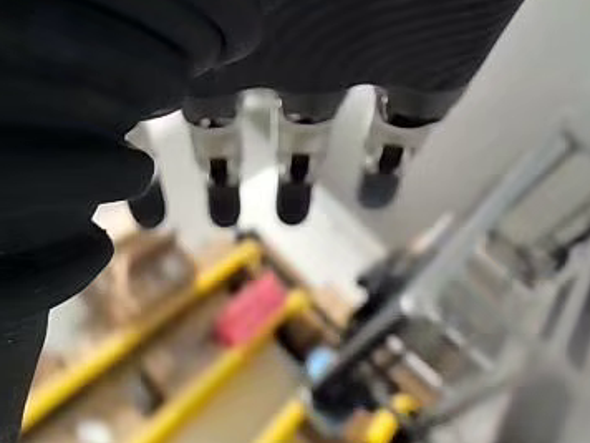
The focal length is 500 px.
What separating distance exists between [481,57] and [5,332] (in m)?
0.091

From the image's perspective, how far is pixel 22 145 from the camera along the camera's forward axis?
0.172 feet

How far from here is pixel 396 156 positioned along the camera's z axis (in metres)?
0.147

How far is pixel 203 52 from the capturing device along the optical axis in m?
0.065

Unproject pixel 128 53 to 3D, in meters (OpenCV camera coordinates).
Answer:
(-0.019, -0.019, 0.057)

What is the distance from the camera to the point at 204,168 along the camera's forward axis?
14.8cm

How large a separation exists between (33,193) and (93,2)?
0.021m

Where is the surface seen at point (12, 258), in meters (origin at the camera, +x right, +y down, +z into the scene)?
(-0.033, 0.004, 0.056)

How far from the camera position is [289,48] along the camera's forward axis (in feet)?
0.282

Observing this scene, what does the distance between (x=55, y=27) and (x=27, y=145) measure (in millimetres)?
12

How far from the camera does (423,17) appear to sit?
8.5 cm

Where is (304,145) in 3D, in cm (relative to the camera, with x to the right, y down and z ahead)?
(0.2, -2.0, 14.2)

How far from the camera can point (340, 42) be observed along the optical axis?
8.7cm

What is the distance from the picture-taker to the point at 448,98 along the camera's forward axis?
0.359ft

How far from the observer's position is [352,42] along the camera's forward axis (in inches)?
3.45
